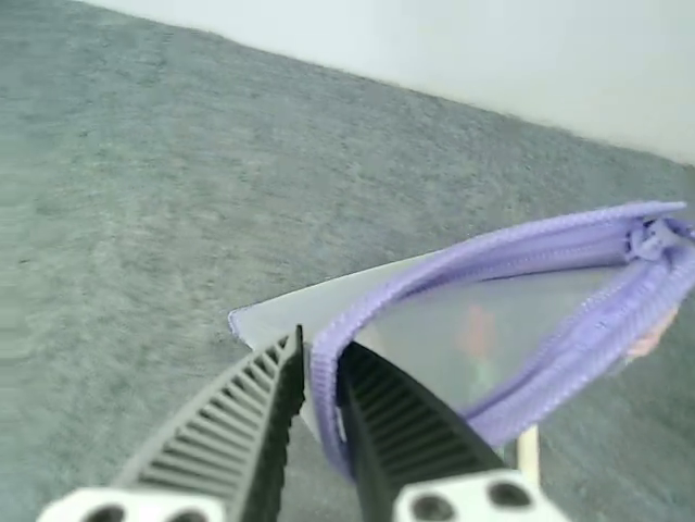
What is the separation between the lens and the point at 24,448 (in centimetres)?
25.5

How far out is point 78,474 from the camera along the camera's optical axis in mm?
256

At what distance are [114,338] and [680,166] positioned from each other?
51.4 cm

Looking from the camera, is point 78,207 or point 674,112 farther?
point 674,112

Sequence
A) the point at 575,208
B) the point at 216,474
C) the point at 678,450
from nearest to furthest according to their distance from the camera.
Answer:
the point at 216,474 < the point at 678,450 < the point at 575,208

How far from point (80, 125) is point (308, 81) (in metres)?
0.18

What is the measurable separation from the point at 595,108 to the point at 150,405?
1.415 feet

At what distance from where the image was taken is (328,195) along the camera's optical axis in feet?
1.21

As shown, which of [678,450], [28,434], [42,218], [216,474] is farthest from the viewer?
[678,450]

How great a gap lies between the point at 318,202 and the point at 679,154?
1.198 feet

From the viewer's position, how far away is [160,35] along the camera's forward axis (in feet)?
1.31

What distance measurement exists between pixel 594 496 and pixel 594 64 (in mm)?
328

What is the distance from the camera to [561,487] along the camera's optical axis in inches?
12.22

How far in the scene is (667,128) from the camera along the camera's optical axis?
452mm

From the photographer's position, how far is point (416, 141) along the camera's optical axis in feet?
1.36

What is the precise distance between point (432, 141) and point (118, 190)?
0.25 meters

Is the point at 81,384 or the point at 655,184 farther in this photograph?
the point at 655,184

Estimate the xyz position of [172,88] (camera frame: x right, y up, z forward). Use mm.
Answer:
(-134, 134, 379)

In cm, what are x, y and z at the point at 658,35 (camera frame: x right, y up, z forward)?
(24.2, 17.5, 37.7)

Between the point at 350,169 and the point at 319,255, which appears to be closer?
the point at 319,255

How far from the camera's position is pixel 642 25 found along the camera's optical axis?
37.2 centimetres

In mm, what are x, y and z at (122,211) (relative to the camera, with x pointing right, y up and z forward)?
(-148, 34, 326)

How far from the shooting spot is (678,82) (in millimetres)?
410
